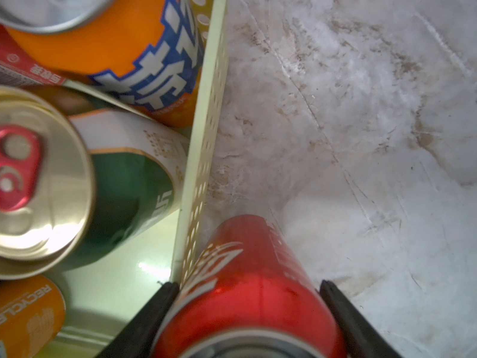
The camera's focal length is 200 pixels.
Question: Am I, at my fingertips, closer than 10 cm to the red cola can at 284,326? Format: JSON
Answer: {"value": true}

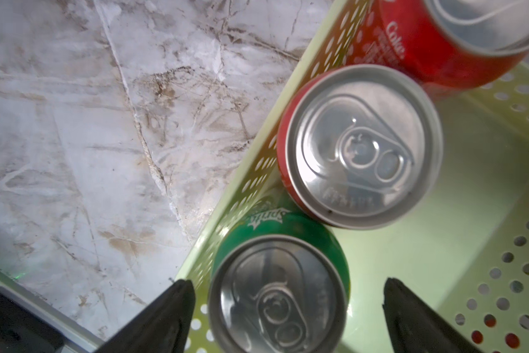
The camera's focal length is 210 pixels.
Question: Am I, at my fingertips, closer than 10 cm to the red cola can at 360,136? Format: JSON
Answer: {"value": true}

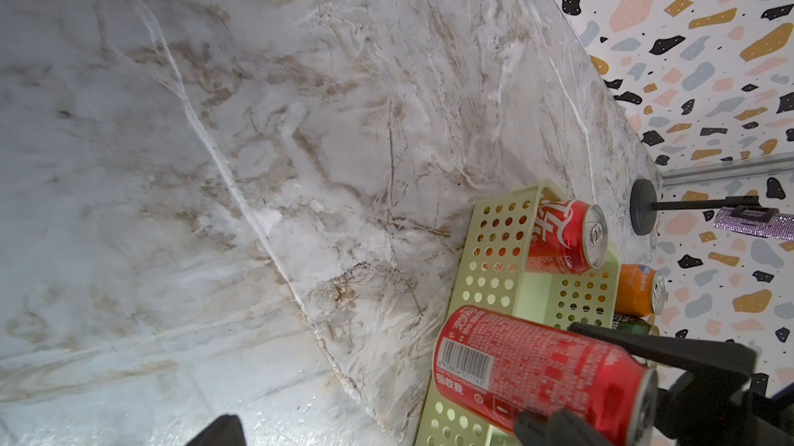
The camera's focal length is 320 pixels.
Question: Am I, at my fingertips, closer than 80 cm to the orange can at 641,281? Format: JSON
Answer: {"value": true}

